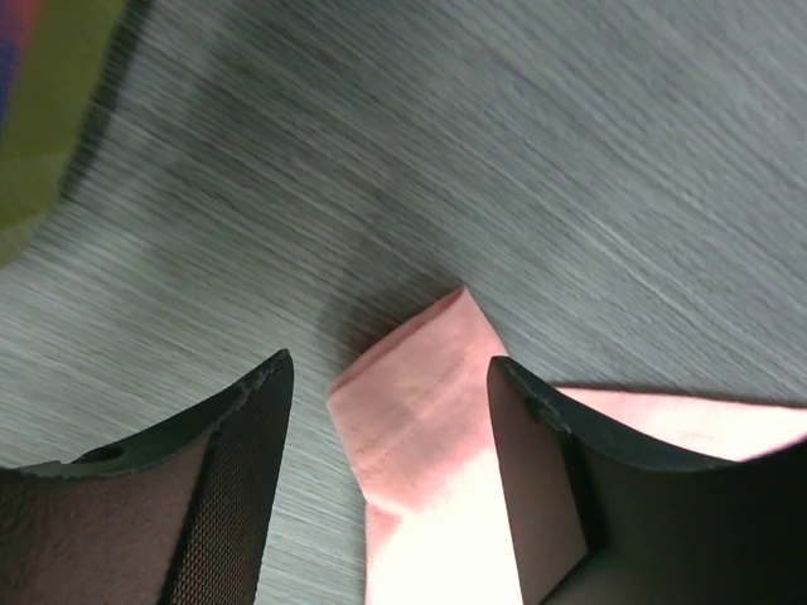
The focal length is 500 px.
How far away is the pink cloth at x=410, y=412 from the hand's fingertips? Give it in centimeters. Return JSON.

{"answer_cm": 2.2}

